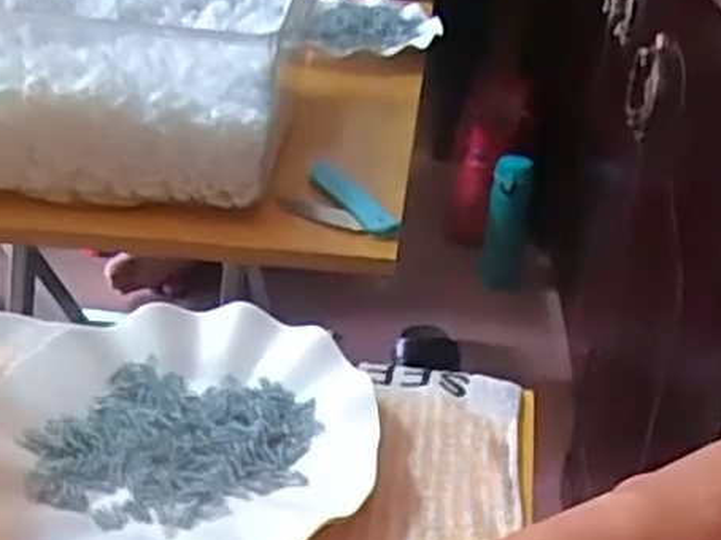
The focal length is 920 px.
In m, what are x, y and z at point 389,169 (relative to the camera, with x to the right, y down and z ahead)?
(0.025, -0.086, 0.781)

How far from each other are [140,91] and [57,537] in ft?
1.029

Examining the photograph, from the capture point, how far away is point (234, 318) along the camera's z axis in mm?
514

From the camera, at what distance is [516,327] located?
57.62 inches

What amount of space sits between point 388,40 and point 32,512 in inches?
26.53

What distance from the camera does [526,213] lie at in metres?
1.414

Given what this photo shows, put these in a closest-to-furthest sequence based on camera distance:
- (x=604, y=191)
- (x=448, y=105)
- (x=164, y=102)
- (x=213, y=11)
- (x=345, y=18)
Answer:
1. (x=164, y=102)
2. (x=213, y=11)
3. (x=345, y=18)
4. (x=604, y=191)
5. (x=448, y=105)

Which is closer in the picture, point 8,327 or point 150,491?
point 150,491

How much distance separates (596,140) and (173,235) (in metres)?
0.861

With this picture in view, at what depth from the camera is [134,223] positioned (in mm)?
640

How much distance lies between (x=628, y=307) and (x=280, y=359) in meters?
0.789

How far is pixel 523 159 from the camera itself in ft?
4.595

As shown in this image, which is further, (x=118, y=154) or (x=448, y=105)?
(x=448, y=105)

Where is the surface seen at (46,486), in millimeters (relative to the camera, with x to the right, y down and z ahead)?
(-139, 96, 419)

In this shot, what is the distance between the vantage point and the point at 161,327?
50.5cm

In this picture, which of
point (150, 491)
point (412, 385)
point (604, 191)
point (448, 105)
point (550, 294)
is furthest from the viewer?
point (448, 105)

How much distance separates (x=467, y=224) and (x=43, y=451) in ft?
5.018

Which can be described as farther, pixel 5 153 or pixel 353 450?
pixel 5 153

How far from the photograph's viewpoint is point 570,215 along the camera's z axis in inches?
53.56

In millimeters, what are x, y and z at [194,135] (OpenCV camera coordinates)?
(-109, -89, 613)

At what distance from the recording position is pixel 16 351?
0.516 m

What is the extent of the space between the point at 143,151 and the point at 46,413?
22.1cm

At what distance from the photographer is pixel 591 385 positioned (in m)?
1.196
